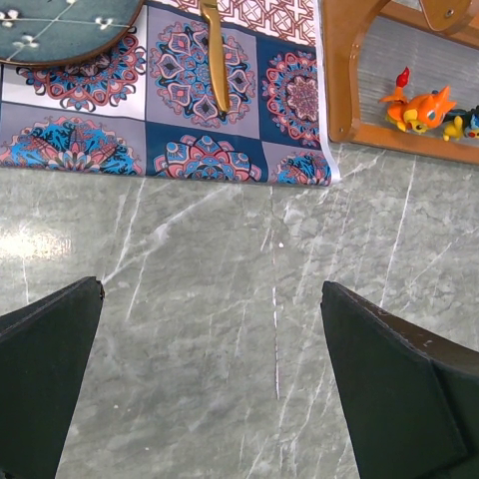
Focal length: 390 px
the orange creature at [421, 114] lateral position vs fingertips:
Right: 200 mm.
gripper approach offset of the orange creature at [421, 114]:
270 mm.
